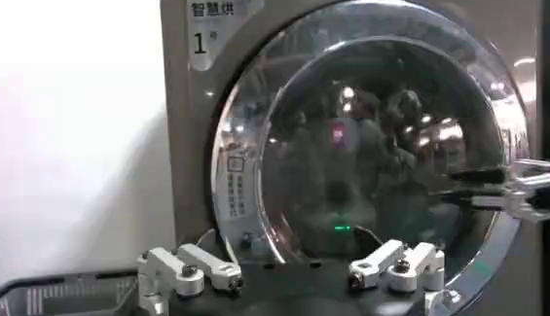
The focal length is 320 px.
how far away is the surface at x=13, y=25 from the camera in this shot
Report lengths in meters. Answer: Around 1.29 m
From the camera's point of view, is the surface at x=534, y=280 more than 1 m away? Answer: No
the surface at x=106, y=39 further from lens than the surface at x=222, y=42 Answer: Yes
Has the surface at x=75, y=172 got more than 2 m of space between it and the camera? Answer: No
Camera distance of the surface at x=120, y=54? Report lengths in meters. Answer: Around 1.34 m
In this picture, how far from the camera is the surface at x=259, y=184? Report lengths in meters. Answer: Around 0.53 m
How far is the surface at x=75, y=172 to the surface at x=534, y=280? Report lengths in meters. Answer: Around 1.54 m
